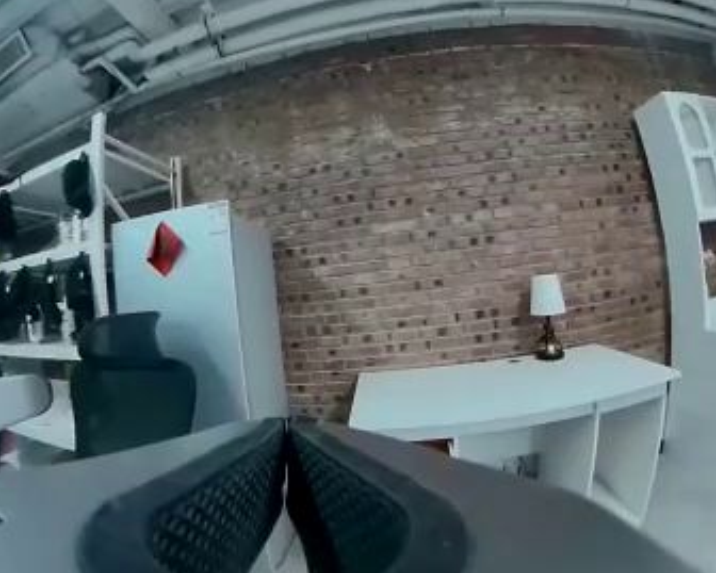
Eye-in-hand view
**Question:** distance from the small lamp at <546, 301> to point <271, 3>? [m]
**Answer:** 1.85

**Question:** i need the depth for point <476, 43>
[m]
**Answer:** 1.51

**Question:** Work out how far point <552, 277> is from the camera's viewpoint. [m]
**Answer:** 1.41

